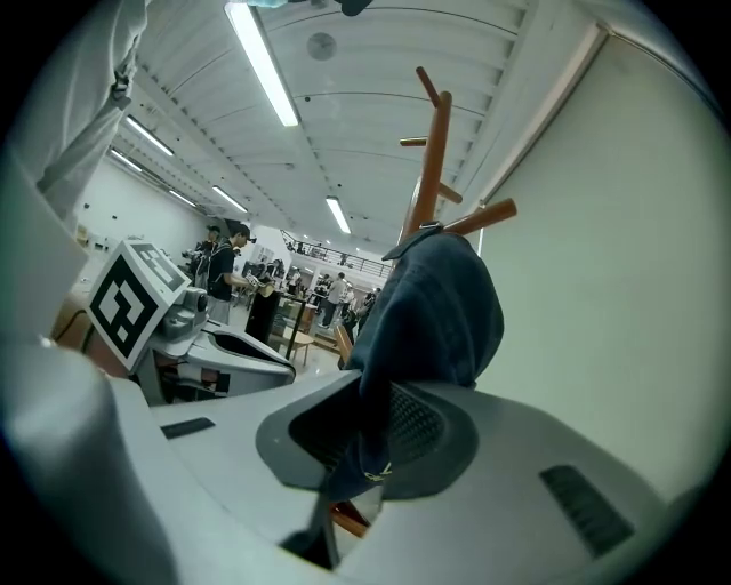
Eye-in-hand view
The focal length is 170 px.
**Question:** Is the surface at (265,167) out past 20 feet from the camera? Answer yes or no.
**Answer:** no

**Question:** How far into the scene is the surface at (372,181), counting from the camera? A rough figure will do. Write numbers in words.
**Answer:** seven feet

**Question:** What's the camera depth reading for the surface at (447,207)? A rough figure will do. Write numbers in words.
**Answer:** seven feet

